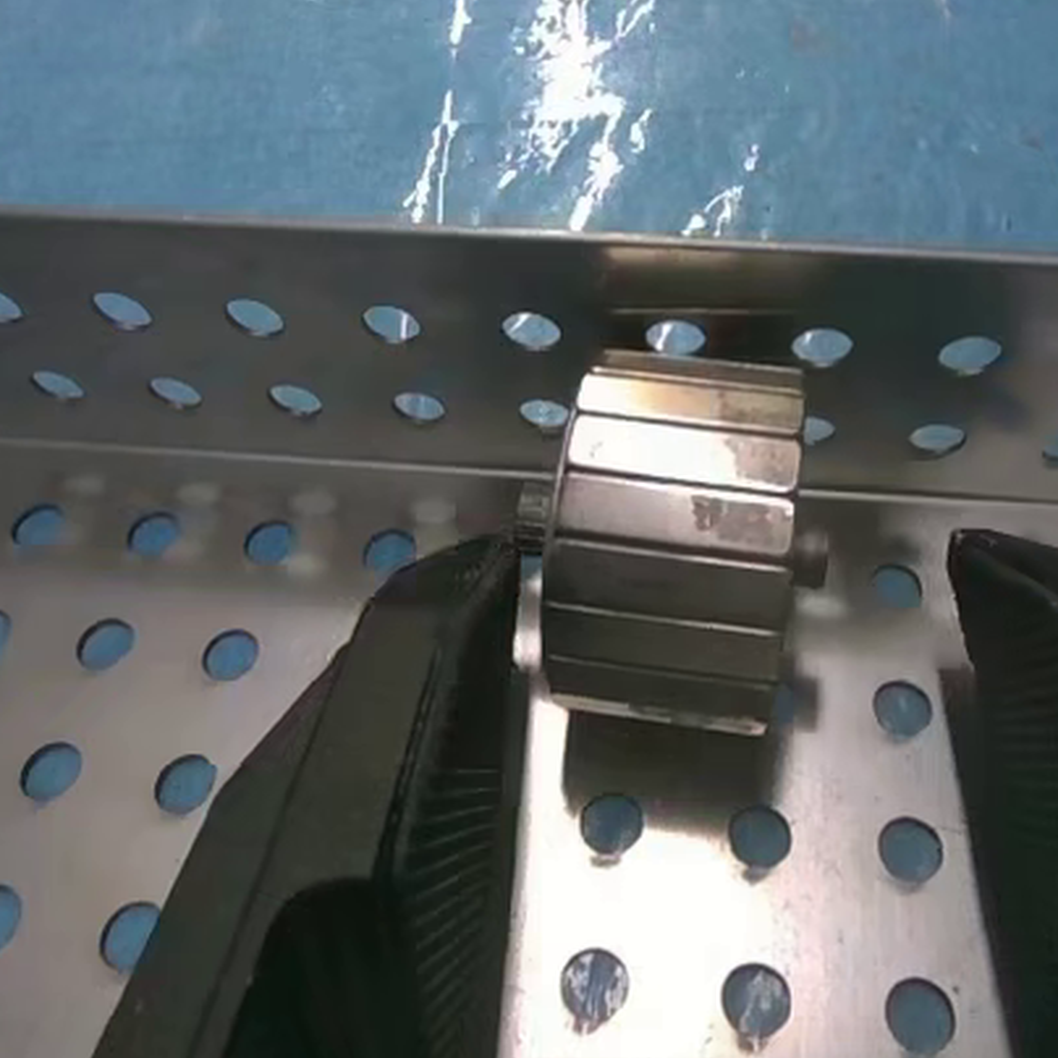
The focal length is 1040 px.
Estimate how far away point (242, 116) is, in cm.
16.4
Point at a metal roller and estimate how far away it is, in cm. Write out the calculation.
Position in the image: (674, 535)
Opposite edges: (654, 718), (690, 359)
Apparent span = sqrt((690 - 654)^2 + (718 - 359)^2) = 361 px
Physical span: about 3.4 cm
Depth = focal length * physical span / apparent span = 1040 * 3.4 / 361 = 9.8 cm
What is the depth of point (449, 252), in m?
0.100
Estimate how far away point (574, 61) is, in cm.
17.1
